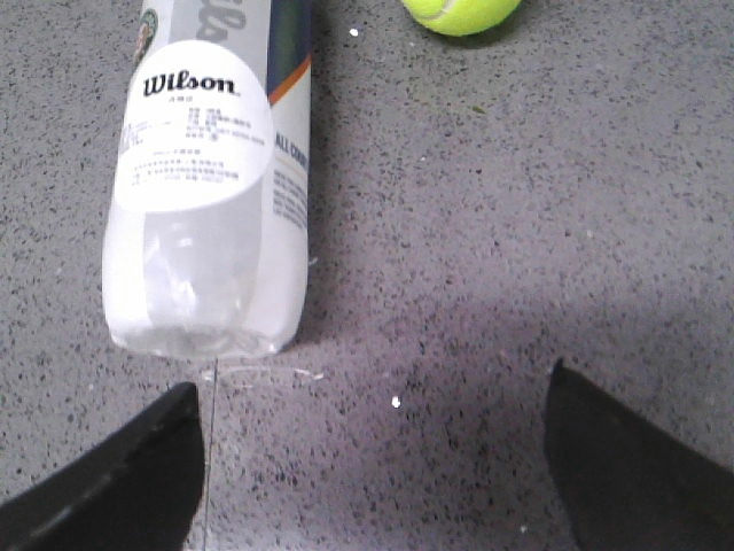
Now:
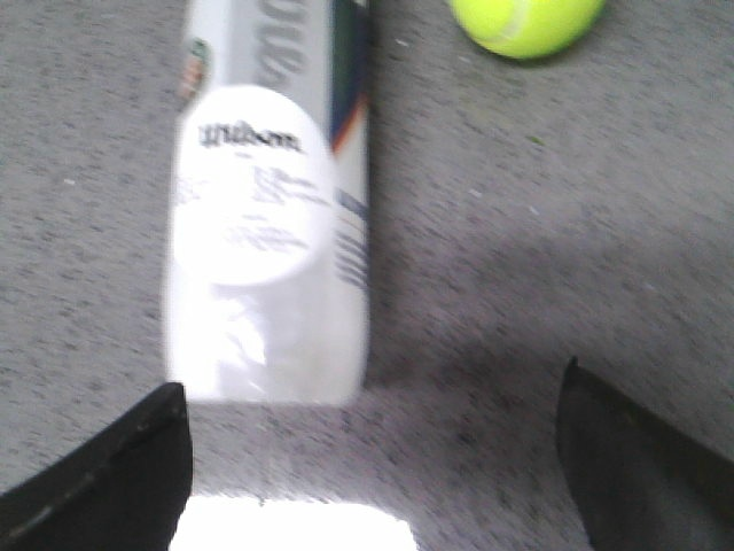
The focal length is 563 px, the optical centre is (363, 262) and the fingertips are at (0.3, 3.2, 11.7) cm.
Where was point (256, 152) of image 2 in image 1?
[195, 95]
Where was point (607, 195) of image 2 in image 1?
[545, 153]
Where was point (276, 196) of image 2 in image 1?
[211, 133]
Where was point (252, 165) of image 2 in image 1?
[191, 107]
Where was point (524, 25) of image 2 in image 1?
out of view
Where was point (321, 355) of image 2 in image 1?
[254, 280]
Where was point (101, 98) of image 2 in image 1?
[66, 92]
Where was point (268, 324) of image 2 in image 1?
[199, 249]
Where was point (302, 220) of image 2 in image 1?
[234, 154]
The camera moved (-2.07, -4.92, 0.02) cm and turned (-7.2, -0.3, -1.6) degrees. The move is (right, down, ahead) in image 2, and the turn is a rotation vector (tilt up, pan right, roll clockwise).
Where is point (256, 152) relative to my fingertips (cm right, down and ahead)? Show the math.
Match in image 1: (195, 95)
Lens distortion: small
Corrected for the turn = (195, 95) rotated by (7.2, 0.3, 1.6) degrees = (196, 10)
Parallax in y = 10 - 152 = -142 px
Pixels from centre = 10 - 262 = -252 px
Depth = (focal length * move down - pixels from centre * move ahead) / parallax = (563 * (-4.92) - (-252) * 0.02) / (-142) = (-2769.96 - (-5.04)) / (-142) = -2764.92 / (-142) = 19.5 cm
Right of the camera = (x - centre x) * depth / focal length = (256 - 363) * 19.5 / 563 = -3.7 cm
Down from the camera = (y - centre y) * depth / focal length = (152 - 262) * 19.5 / 563 = -3.8 cm
From the fingertips = (right, down, depth) - fingertips = (-3.7, -3.8, 19.5) - (0.3, 3.2, 11.7) = (-4.0, -7.0, 7.8) cm
Between the fingers? no
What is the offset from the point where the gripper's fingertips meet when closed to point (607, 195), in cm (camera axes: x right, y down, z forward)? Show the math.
Match in image 1: (545, 153)
Lens distortion: small
Corrected for the turn = (545, 153) rotated by (7.2, 0.3, 1.6) degrees = (558, 83)
Parallax in y = 83 - 195 = -112 px
Pixels from centre = 83 - 262 = -179 px
Depth = (focal length * move down - pixels from centre * move ahead) / parallax = (563 * (-4.92) - (-179) * 0.02) / (-112) = (-2769.96 - (-3.58)) / (-112) = -2766.38 / (-112) = 24.7 cm
Right of the camera = (x - centre x) * depth / focal length = (607 - 363) * 24.7 / 563 = 10.7 cm
Down from the camera = (y - centre y) * depth / focal length = (195 - 262) * 24.7 / 563 = -2.9 cm
From the fingertips = (right, down, depth) - fingertips = (10.7, -2.9, 24.7) - (0.3, 3.2, 11.7) = (10.4, -6.1, 13.0) cm
Between the fingers? no
